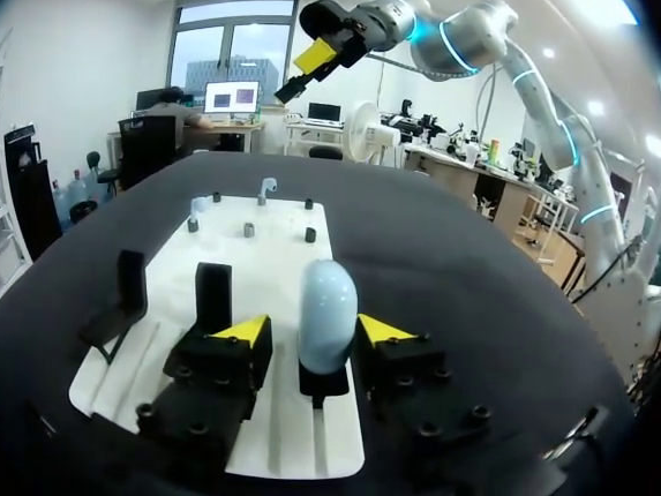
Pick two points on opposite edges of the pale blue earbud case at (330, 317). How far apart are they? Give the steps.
Actual span ≈ 2.3 cm
Edges: (299, 316), (356, 319)
Span in the image = sqrt((356 - 299)^2 + (319 - 316)^2) = 57 px
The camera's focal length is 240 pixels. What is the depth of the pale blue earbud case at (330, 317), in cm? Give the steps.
Depth = focal length * actual span / span in the image = 240 * 2.3 / 57 = 9.7 cm
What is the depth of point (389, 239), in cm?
26.7
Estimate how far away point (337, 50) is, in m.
0.202
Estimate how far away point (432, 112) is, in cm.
234.5
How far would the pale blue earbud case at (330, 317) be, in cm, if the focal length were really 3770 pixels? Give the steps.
Depth = focal length * actual span / span in the image = 3770 * 2.3 / 57 = 152.1 cm
